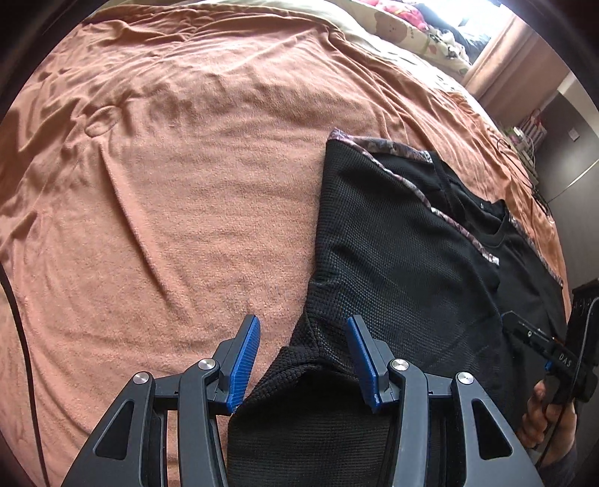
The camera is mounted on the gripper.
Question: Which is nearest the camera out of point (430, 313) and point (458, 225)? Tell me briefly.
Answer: Should be point (430, 313).

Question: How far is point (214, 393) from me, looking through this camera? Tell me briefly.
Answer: It's 2.6 in away.

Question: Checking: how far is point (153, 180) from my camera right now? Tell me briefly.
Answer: 6.0 in.

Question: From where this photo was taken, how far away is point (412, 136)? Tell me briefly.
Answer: 10.2 in or so.

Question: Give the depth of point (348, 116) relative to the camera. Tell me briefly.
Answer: It's roughly 9.1 in from the lens.

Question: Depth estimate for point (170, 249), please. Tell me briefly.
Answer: Maybe 5.5 in.

